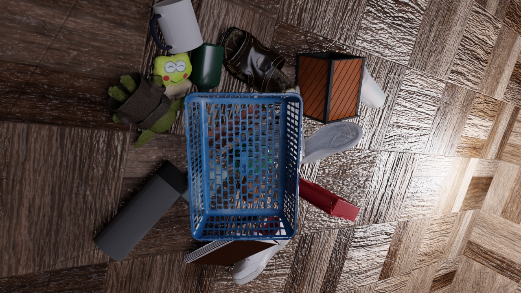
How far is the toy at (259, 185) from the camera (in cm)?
108.7
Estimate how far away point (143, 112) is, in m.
0.758
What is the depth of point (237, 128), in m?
0.957
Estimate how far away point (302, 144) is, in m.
1.016
